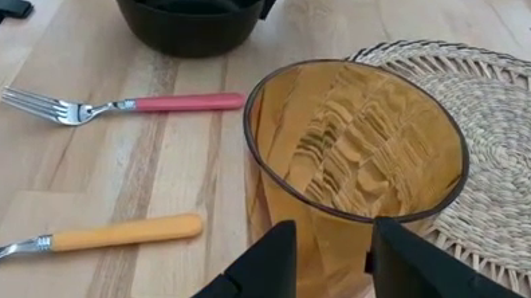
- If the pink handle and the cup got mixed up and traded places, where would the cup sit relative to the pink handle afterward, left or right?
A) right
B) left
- B) left
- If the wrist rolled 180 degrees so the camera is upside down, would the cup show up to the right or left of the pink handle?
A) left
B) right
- A) left
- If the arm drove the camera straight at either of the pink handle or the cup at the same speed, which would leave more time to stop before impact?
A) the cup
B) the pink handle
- B) the pink handle
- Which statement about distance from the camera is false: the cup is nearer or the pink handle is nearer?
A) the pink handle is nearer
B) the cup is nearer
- A) the pink handle is nearer
